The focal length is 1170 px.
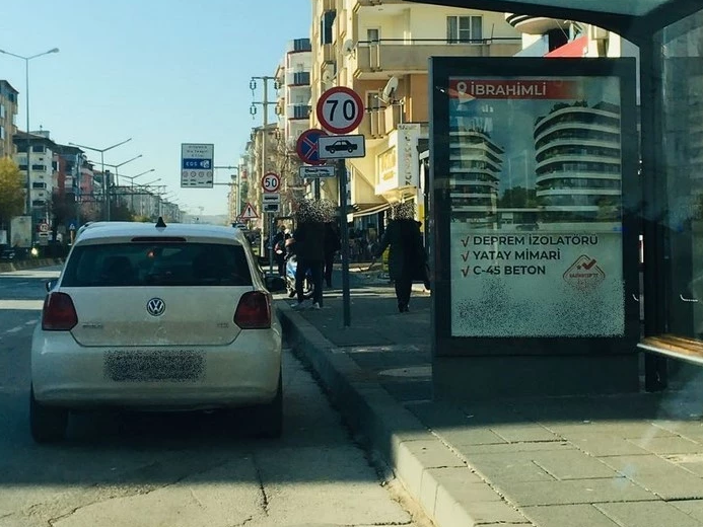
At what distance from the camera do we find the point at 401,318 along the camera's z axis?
18.0 m

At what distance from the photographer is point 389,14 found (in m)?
49.7

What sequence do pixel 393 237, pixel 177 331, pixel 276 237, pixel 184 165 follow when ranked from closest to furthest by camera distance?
pixel 177 331 < pixel 393 237 < pixel 276 237 < pixel 184 165

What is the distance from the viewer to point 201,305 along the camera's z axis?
800cm

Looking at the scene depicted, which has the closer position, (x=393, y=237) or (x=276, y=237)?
(x=393, y=237)

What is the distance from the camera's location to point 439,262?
8.63 m

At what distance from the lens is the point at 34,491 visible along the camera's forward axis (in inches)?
266

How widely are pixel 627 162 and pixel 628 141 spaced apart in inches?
6.3

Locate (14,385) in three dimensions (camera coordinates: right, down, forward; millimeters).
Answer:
(-3331, 1209, 11502)

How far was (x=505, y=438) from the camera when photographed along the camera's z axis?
7.31m

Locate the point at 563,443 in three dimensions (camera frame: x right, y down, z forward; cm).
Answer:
(129, 109, 709)

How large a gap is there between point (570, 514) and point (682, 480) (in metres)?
0.97

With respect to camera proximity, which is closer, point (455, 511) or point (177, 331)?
point (455, 511)

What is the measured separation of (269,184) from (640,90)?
2314cm

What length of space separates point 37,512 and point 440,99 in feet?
13.5

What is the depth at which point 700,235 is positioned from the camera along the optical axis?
8687 mm

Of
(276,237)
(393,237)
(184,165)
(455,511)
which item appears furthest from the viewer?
(184,165)

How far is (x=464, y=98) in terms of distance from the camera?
855cm

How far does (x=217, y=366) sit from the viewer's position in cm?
791

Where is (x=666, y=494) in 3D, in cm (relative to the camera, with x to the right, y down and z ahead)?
(153, 112, 569)

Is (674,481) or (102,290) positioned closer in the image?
(674,481)

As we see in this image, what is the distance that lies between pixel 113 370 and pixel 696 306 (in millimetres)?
4303

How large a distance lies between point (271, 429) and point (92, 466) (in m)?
1.39
